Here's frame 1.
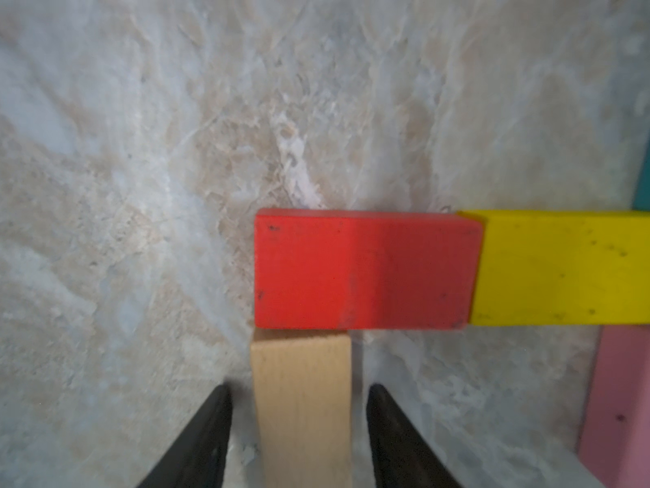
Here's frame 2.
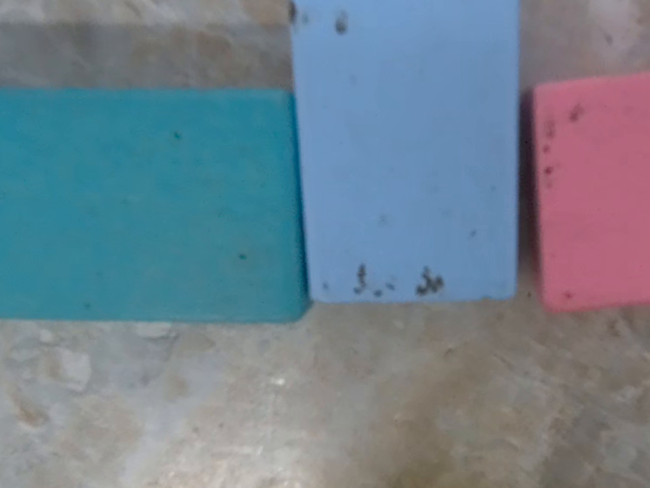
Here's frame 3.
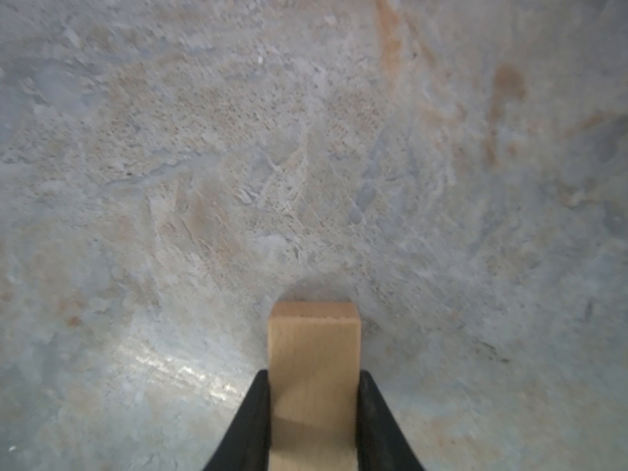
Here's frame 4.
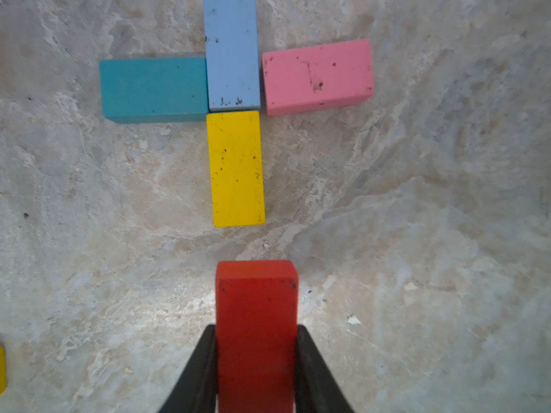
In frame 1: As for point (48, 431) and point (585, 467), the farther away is point (585, 467).
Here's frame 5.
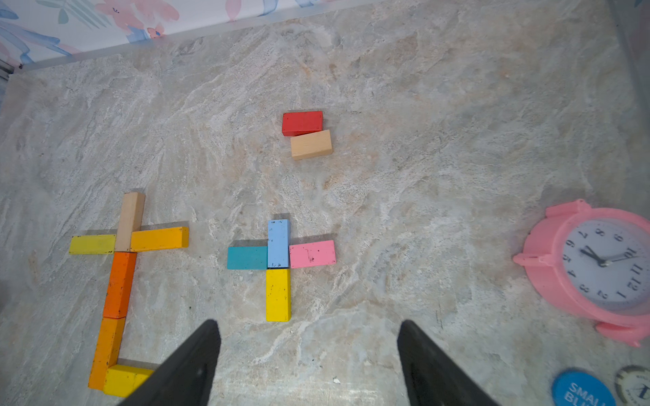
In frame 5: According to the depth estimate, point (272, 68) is 0.387 m from the camera.
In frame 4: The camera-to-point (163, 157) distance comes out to 0.141 m.
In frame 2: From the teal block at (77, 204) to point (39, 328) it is 0.031 m.
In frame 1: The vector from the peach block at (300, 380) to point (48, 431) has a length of 0.094 m.
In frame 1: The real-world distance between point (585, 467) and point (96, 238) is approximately 0.193 m.
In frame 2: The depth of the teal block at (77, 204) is 0.089 m.
